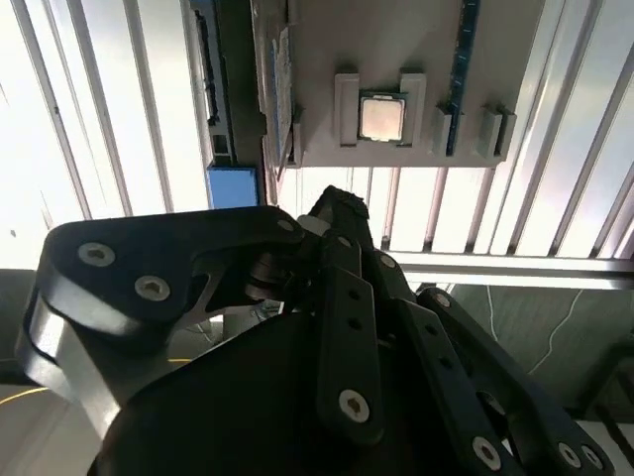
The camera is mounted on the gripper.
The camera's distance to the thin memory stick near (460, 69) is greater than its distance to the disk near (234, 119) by 110 millimeters.
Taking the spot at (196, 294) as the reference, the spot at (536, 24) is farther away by 174 millimeters.
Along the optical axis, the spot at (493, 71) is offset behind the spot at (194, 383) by 217 millimeters.
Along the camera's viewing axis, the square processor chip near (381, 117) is 291 millimeters out.
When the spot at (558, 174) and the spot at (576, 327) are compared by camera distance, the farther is the spot at (576, 327).
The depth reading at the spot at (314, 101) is 293 millimeters.
